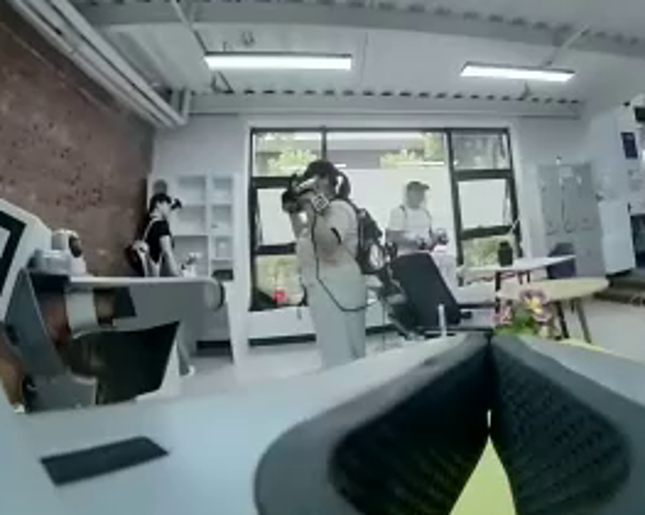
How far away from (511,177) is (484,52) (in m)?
1.791

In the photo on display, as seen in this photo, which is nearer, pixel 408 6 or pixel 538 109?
pixel 408 6

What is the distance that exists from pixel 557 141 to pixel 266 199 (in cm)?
385.8

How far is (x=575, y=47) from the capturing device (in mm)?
2408

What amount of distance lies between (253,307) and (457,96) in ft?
11.869

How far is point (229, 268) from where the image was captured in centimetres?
442.6

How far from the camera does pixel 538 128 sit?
3995 millimetres

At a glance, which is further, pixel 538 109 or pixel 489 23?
pixel 538 109

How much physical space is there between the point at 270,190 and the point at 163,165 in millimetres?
1298

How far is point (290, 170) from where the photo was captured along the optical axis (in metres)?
4.656

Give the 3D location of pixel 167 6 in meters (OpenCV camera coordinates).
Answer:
(-1.377, -1.813, 2.633)

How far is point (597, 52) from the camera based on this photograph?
239.9 centimetres

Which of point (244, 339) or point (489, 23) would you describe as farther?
point (244, 339)

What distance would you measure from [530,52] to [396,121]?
1.908 m

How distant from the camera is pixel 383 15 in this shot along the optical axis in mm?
2494

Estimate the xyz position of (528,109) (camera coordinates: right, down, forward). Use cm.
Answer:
(258.0, -188.6, 397.8)

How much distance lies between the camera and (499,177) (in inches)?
165.41

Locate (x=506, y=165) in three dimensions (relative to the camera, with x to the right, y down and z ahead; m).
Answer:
(2.276, -1.117, 4.180)

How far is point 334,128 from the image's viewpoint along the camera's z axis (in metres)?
4.502

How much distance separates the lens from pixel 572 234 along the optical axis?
3835mm

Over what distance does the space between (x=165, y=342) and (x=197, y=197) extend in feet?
14.520
